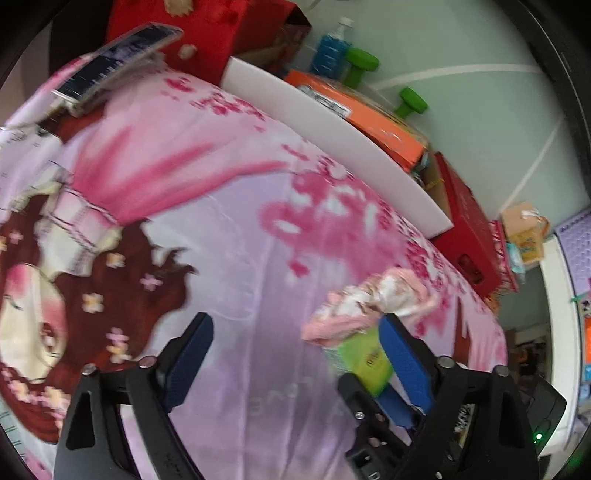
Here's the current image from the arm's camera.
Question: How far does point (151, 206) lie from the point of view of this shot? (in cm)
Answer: Estimated at 13.5 centimeters.

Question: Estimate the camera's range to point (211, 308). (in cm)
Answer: Its depth is about 13.4 centimeters.

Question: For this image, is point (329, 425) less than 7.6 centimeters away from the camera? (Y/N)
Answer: N

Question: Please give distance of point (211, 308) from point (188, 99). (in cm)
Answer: roughly 21.7 centimeters

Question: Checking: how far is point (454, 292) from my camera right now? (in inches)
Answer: I'd estimate 12.0 inches.

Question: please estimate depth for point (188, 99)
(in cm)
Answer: Close to 18.4 centimeters.

